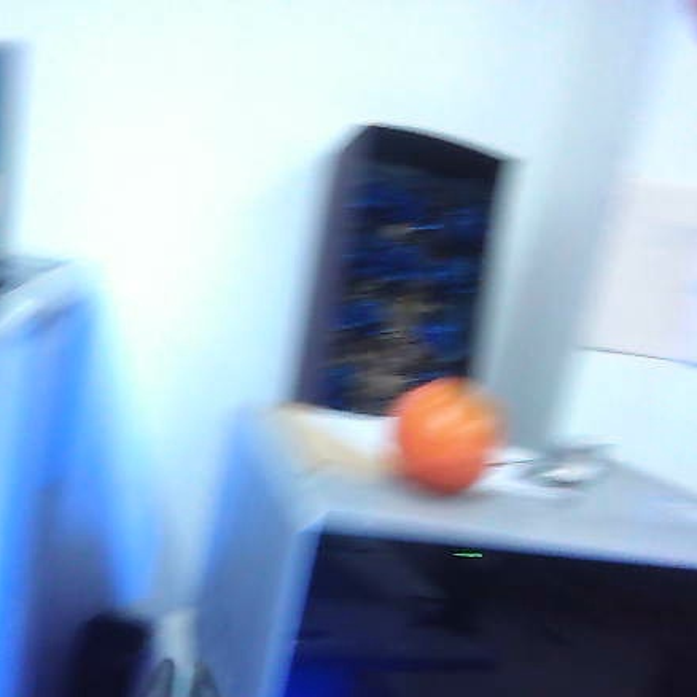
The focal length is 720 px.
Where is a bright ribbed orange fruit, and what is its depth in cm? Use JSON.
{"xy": [447, 422], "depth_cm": 46.8}
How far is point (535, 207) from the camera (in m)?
1.012
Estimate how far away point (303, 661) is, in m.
0.423
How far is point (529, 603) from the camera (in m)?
0.448
